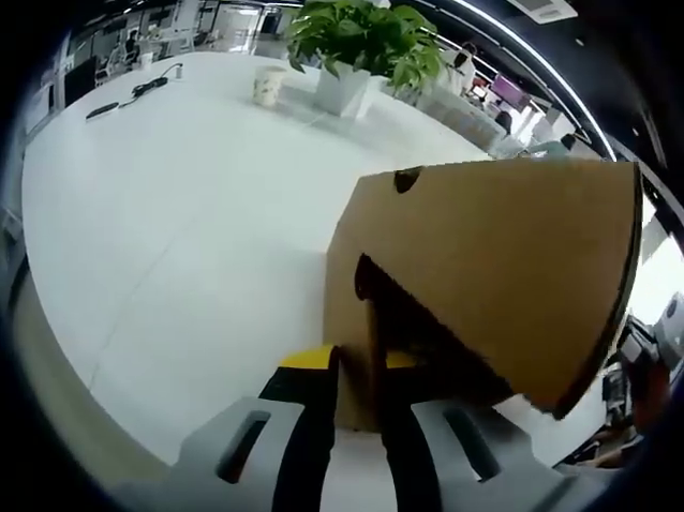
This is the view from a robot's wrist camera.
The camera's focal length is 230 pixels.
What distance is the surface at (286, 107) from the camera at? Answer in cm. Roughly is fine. Approximately 40 cm.
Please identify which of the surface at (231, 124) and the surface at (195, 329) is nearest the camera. The surface at (195, 329).
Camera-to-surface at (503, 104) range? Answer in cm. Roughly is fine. Approximately 230 cm.
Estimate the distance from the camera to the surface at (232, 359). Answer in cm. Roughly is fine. Approximately 14 cm.
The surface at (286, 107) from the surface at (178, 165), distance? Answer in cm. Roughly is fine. Approximately 29 cm.
